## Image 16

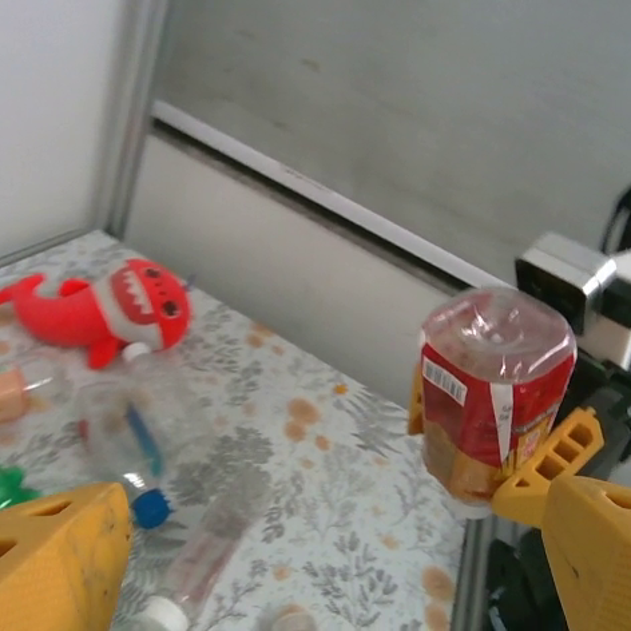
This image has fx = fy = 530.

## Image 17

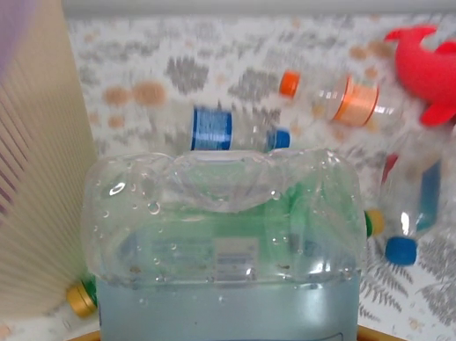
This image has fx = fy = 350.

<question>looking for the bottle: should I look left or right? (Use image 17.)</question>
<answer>Right</answer>
